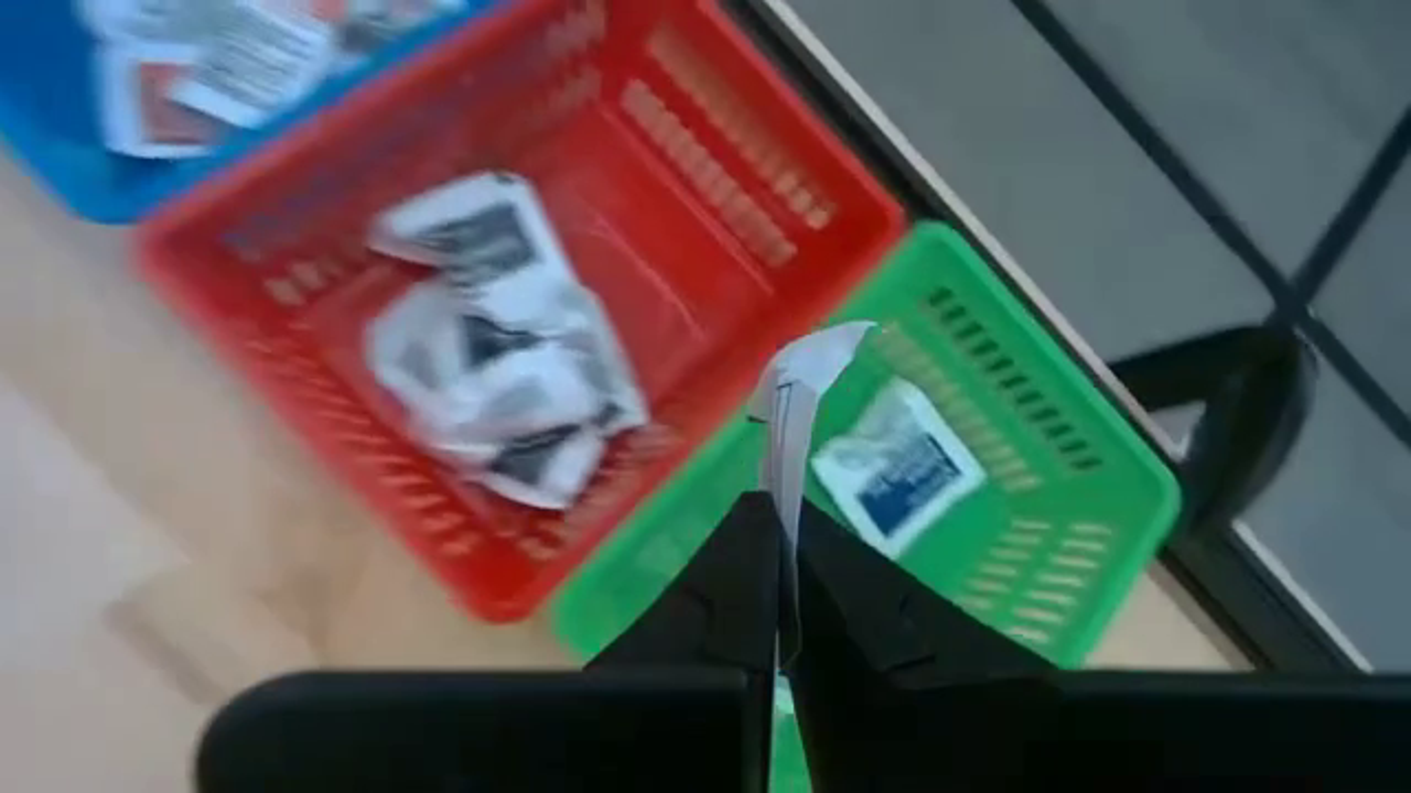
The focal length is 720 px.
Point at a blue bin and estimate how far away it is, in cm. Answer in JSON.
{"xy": [60, 153], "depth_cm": 14.5}
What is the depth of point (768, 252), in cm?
23.3
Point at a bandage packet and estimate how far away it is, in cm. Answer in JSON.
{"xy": [898, 470], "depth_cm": 24.1}
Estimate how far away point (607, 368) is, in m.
0.21
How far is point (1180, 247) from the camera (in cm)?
154.3
